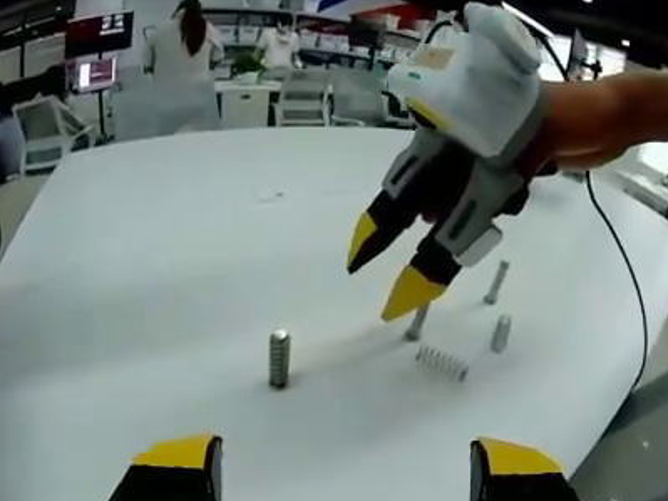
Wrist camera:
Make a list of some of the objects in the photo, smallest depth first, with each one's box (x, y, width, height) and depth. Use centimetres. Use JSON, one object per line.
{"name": "metal bolt", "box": [270, 330, 21, 59], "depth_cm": 24.9}
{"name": "metal spring", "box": [415, 345, 54, 35], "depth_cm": 32.9}
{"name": "metal bolt", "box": [491, 315, 21, 37], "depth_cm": 36.9}
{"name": "white office chair", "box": [331, 69, 57, 58], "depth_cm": 225.7}
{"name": "white office chair", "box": [275, 69, 55, 57], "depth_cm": 281.8}
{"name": "black computer monitor", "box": [348, 17, 39, 32], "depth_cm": 355.8}

